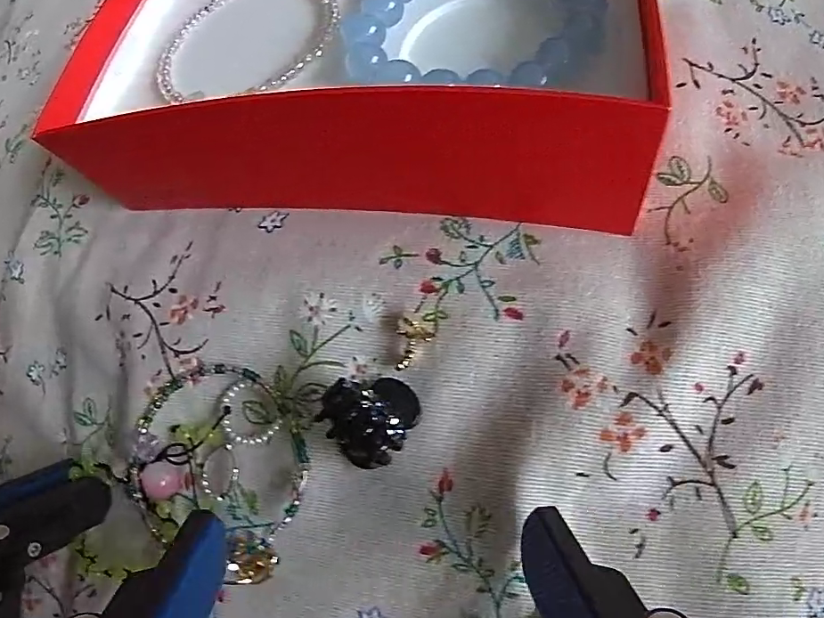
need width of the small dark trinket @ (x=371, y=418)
2.3 cm
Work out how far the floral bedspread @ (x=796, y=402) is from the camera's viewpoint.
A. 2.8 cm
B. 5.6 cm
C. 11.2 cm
C.
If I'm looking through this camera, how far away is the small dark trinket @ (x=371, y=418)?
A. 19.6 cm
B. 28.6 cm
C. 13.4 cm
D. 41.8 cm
C.
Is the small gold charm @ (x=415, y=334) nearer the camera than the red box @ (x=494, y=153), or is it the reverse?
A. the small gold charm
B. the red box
B.
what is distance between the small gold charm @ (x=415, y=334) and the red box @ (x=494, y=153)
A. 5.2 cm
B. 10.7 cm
A.
